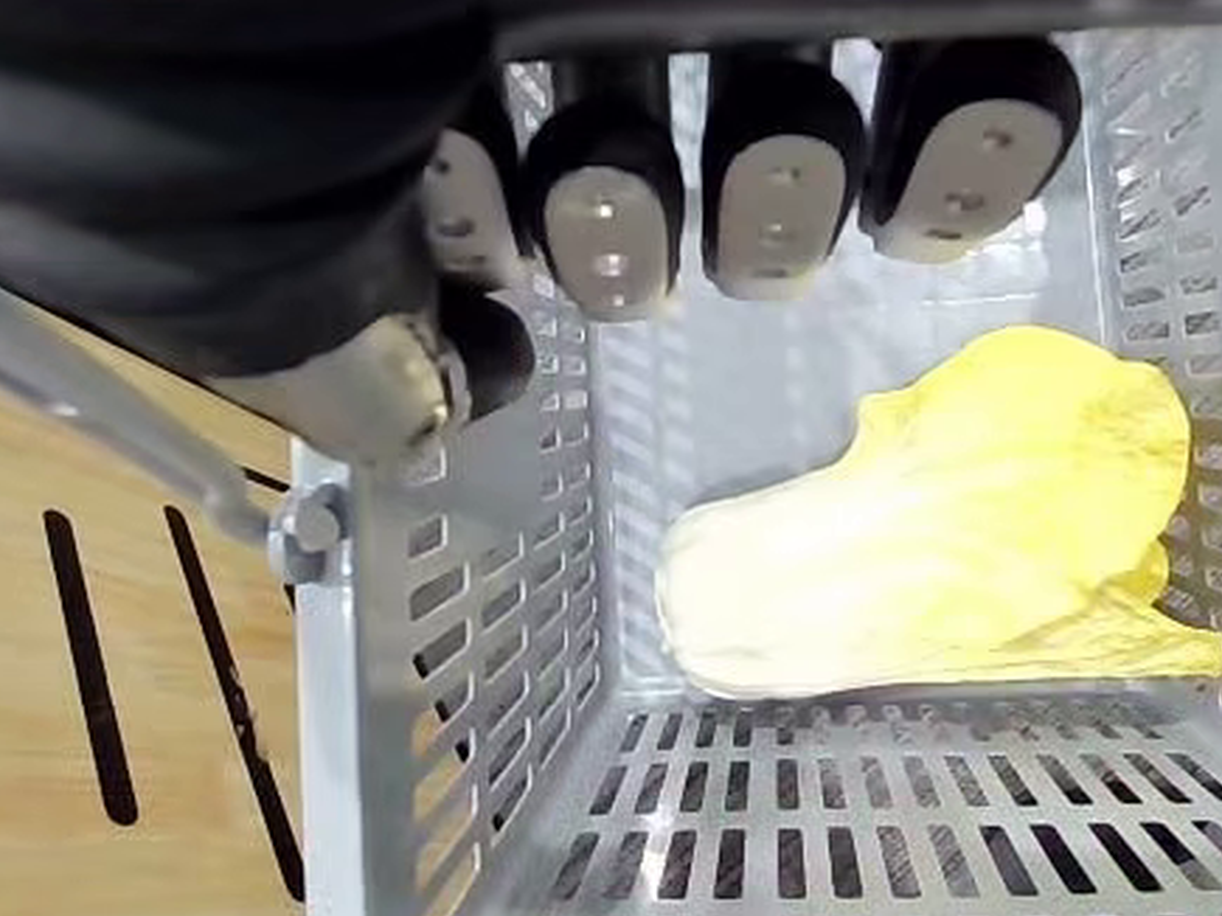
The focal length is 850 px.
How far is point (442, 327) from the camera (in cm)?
10.0
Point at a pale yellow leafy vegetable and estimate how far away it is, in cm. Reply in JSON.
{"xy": [979, 538], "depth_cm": 28.1}
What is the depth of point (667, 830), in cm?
24.6
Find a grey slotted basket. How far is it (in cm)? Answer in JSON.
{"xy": [1130, 849], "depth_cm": 21.7}
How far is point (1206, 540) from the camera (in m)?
0.258
